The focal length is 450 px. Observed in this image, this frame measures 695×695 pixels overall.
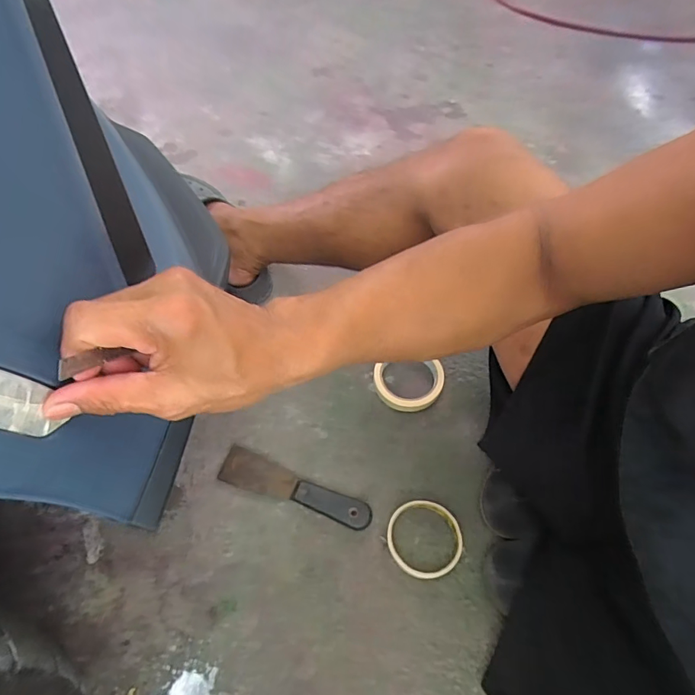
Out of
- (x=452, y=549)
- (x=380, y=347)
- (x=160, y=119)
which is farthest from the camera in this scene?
(x=160, y=119)

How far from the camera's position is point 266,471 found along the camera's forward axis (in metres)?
0.569

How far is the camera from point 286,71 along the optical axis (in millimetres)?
1043

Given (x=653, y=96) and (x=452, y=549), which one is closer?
(x=452, y=549)

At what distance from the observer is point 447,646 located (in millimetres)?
476

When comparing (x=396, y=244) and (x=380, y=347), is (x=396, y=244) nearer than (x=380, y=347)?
No

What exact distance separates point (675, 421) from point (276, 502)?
422mm

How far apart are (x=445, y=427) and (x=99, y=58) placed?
3.629 ft

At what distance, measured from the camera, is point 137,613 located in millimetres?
495

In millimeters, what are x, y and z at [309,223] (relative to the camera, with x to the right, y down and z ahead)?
(-49, -163, 586)

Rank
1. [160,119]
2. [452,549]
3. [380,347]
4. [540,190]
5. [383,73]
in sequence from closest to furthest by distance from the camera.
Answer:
[380,347] < [540,190] < [452,549] < [160,119] < [383,73]

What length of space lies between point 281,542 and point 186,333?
0.390 m

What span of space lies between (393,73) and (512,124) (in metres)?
0.332

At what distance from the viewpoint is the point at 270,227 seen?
2.054 feet

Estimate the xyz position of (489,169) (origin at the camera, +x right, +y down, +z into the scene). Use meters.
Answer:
(0.148, -0.186, 0.464)

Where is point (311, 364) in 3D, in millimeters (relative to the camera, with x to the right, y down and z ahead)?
(-23, 11, 278)

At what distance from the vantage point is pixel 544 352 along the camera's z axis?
457 millimetres

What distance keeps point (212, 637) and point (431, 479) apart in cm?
30.3

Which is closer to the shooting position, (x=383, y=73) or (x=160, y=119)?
(x=160, y=119)

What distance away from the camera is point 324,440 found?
0.594m

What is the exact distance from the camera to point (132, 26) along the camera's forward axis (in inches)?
49.47

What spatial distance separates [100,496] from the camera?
0.302m

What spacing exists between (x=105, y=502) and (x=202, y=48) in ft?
4.206
